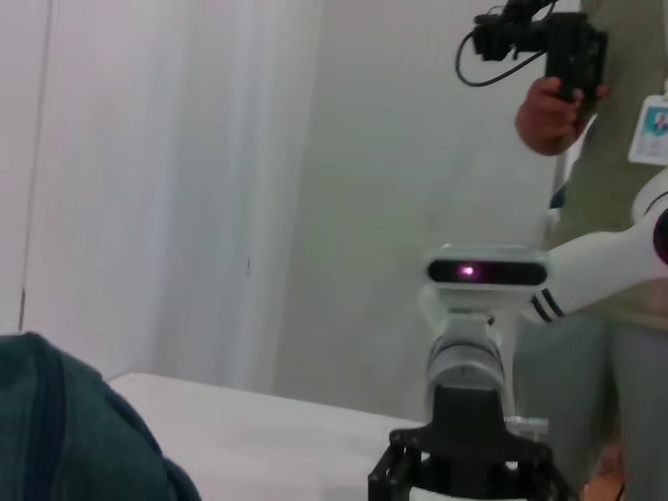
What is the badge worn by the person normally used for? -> Showing who someone is
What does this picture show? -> A white robot arm with a camera and a black gripper is over a white table with dark green fabric on it, while a person wearing a badge stands behind holding a black device.
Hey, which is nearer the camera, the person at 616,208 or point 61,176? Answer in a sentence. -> Measured from the camera, the closer of the person at 616,208 and point 61,176 is point 61,176.
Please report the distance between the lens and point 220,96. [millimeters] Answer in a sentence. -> Judging by eye, point 220,96 is 1082 mm from the camera.
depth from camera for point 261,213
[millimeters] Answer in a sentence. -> Along the camera's viewing axis, point 261,213 is 1421 mm out.
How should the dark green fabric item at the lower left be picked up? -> Pinch a fold of the fabric between the fingers and lift it gently.
